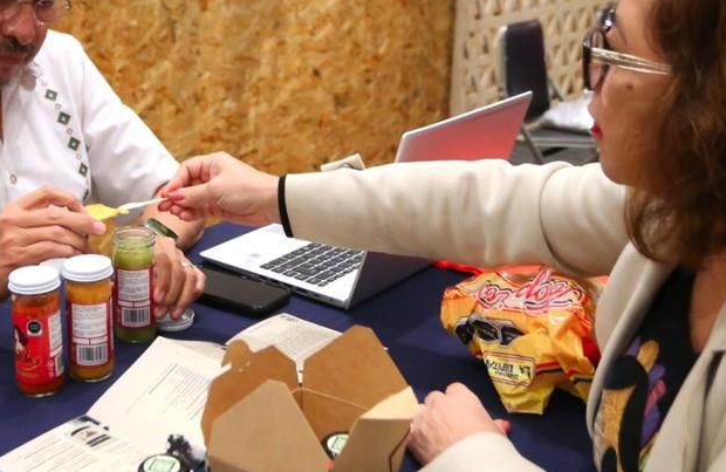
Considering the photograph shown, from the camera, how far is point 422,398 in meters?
1.37

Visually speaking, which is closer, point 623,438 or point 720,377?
point 720,377

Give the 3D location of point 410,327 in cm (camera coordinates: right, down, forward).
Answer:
(8, 16, 160)

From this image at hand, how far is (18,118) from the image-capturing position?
185 cm

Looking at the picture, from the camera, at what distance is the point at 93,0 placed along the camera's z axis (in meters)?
3.08

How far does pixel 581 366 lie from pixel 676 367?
22cm

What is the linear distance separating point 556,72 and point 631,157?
5056 millimetres

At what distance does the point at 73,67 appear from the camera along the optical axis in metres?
2.04

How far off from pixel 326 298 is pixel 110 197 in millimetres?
797

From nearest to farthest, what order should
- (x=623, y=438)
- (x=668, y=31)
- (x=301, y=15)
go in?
(x=668, y=31) < (x=623, y=438) < (x=301, y=15)

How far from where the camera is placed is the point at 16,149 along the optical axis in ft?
6.03

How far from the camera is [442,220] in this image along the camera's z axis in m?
1.58

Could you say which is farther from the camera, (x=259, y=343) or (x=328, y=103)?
(x=328, y=103)

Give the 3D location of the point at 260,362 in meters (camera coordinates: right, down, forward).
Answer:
(-0.13, 0.15, 1.09)

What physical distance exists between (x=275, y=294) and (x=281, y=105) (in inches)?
98.0

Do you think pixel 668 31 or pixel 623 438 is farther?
pixel 623 438

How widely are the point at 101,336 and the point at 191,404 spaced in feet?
0.57

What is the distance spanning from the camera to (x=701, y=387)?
3.22 feet

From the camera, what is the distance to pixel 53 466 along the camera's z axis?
112 cm

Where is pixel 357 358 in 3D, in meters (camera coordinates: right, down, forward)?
(-0.01, 0.15, 1.13)

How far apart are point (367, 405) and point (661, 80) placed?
52 cm

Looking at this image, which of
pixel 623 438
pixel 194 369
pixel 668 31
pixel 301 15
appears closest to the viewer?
pixel 668 31

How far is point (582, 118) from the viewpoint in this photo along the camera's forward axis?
14.5 ft
